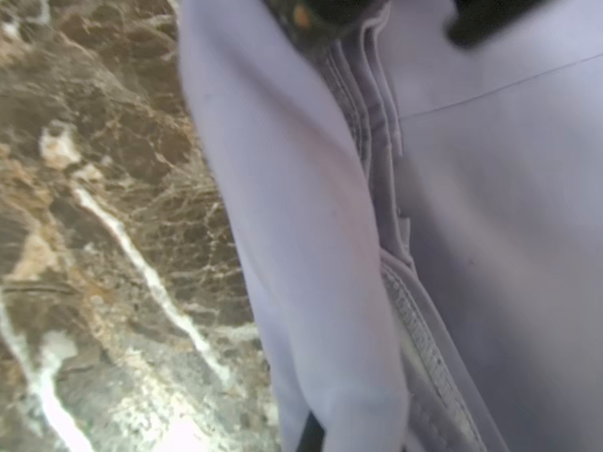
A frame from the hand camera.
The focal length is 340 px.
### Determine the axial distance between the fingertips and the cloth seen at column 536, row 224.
4.0 centimeters.

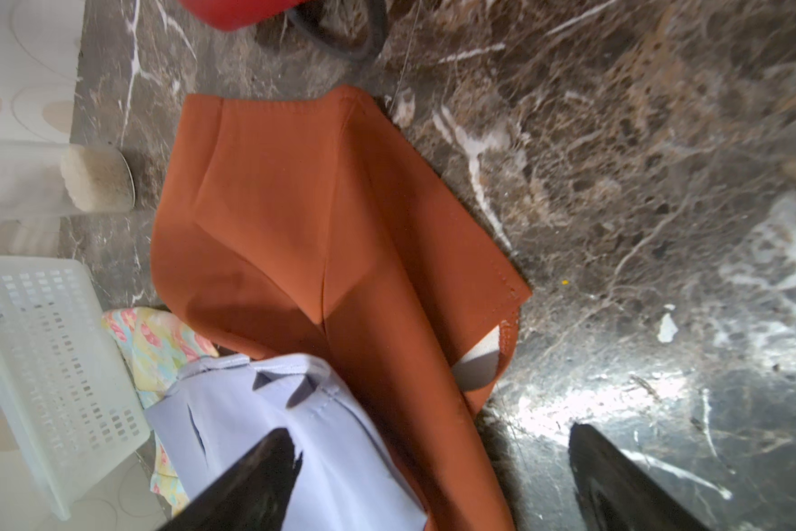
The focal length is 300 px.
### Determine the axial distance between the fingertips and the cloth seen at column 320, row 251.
7.9 centimeters.

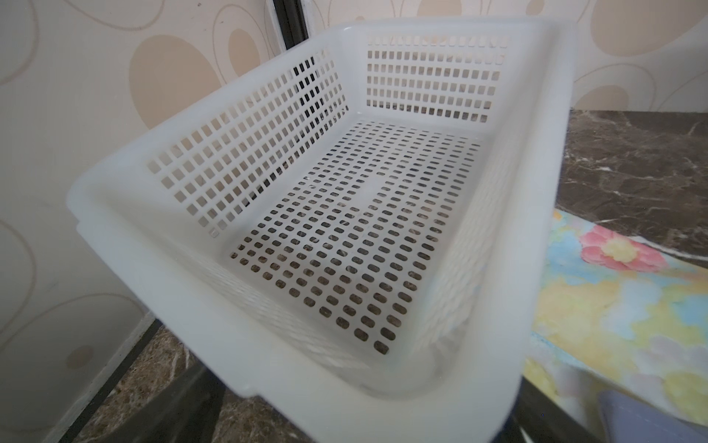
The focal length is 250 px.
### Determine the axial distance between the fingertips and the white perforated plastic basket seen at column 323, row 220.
15.8 centimeters.

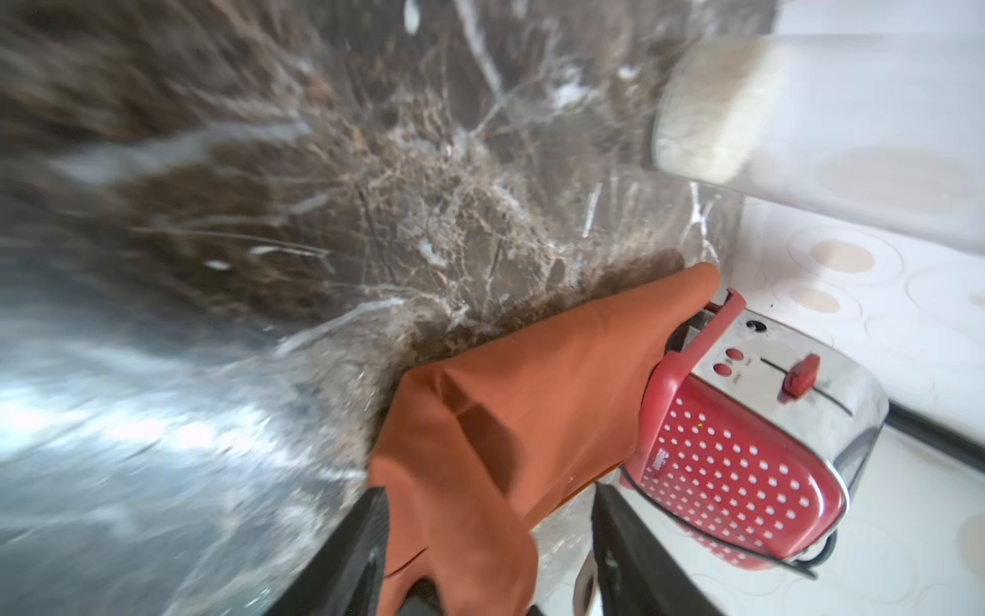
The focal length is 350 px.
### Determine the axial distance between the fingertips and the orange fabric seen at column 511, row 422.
6.2 centimeters.

